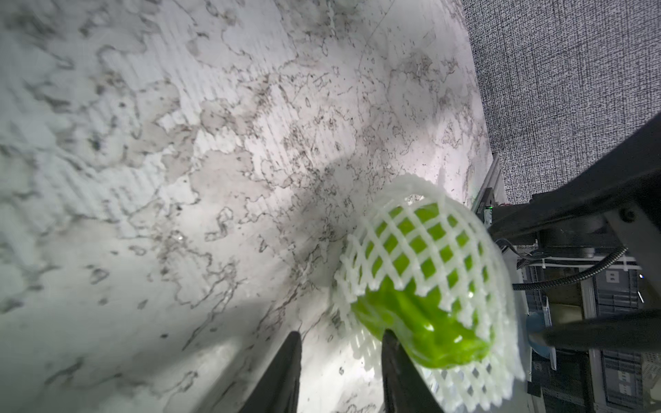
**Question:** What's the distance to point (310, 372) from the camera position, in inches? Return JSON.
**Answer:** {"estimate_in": 4.6}

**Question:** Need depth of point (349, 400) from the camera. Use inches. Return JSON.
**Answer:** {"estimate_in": 5.3}

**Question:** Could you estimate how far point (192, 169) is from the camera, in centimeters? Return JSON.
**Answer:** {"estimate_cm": 8.6}

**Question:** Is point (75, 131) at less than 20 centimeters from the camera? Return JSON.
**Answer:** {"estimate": true}

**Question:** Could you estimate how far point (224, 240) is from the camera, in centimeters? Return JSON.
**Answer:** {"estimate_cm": 9.2}

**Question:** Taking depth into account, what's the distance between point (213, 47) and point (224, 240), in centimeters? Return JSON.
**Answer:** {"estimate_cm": 7.5}

